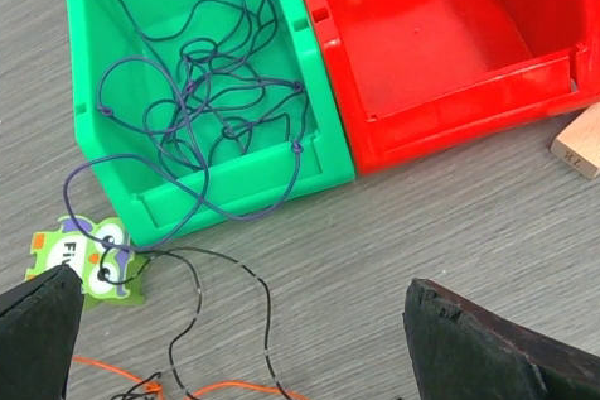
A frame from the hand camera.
<question>Would shoving the small green card @ (x=86, y=259) leftward bring it closer to the middle of the picture?</question>
<answer>no</answer>
<question>Scanning the camera image from right to left, does the small green card @ (x=86, y=259) show up earlier than the gripper?</question>
<answer>no</answer>
<question>To find the green bin @ (x=97, y=34) in a copy of this photo rotated 180 degrees, should you look on the right or left?</question>
<answer>right</answer>
<question>After spinning the image half a turn, is the red bin @ (x=475, y=47) on the right-hand side?</question>
<answer>no</answer>
